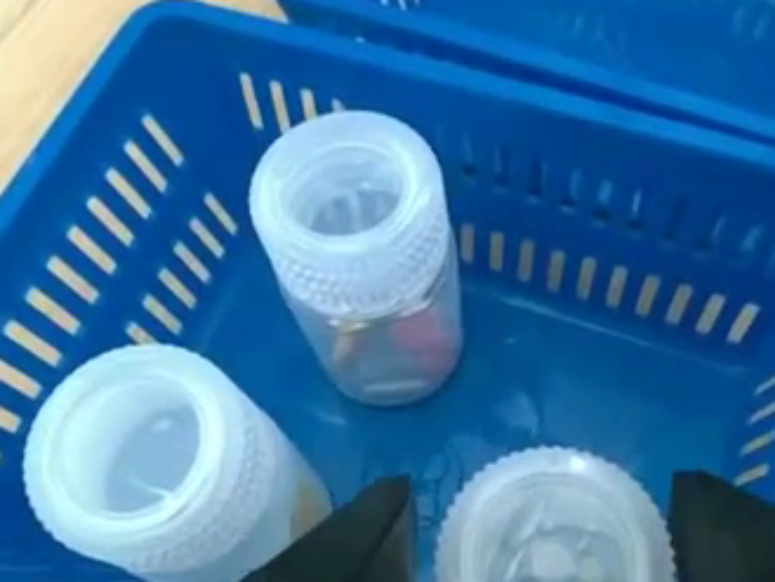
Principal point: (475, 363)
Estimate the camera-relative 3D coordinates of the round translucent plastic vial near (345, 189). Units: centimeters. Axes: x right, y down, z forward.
[-2.1, -2.9, 12.6]

